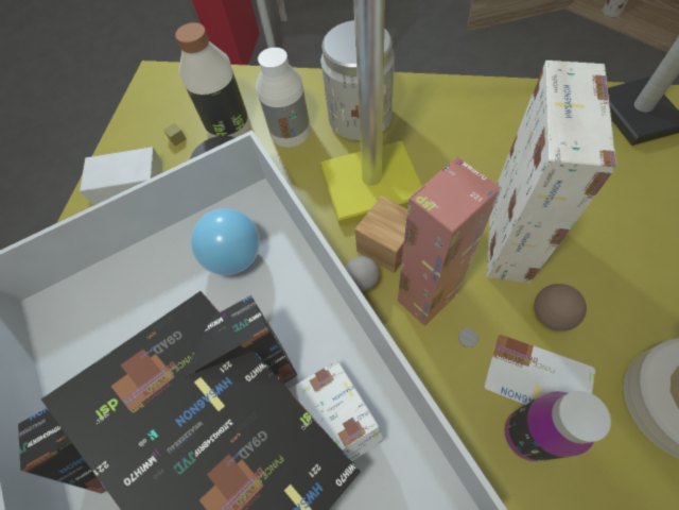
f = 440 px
In the actual world, the surface at 233,337 is how far from the surface at 368,22?
(A) 49.5 centimeters
(B) 6.3 centimeters
(C) 24.9 centimeters
(D) 12.5 centimeters
C
Which is closer: the cube at pixel 174,134, the book at pixel 196,427?
(A) the cube
(B) the book
B
Does the bottle at pixel 557,426 or the surface at 355,201 sit farther from the camera?
(A) the bottle at pixel 557,426
(B) the surface at 355,201
B
is the camera less than 70 centimeters away from the surface at 368,22
(A) No
(B) Yes
B
